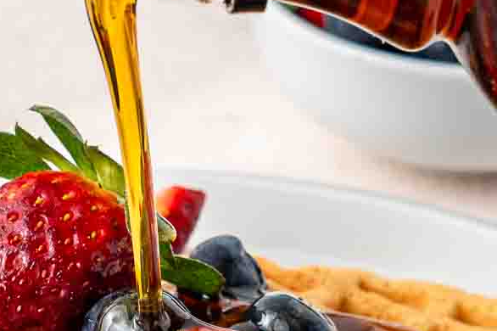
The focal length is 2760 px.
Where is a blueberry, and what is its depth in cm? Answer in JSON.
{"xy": [128, 325], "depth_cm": 39.9}
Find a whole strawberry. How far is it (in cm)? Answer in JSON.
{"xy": [33, 250], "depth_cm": 40.7}
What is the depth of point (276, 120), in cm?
56.8
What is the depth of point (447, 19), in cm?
36.6
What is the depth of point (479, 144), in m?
0.515
